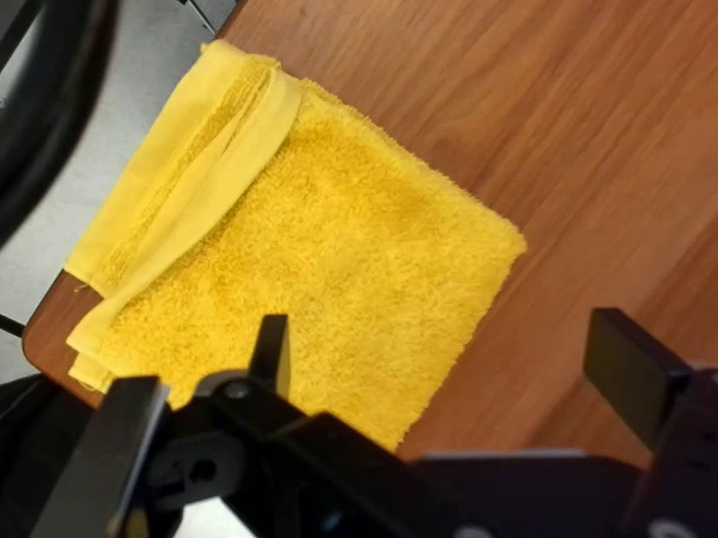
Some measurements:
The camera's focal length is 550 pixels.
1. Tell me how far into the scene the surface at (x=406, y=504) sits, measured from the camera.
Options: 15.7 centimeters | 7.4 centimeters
7.4 centimeters
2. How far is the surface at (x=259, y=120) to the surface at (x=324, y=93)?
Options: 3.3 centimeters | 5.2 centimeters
3.3 centimeters
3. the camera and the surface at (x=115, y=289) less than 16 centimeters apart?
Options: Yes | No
No
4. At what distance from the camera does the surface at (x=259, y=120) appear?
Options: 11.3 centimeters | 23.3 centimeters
23.3 centimeters
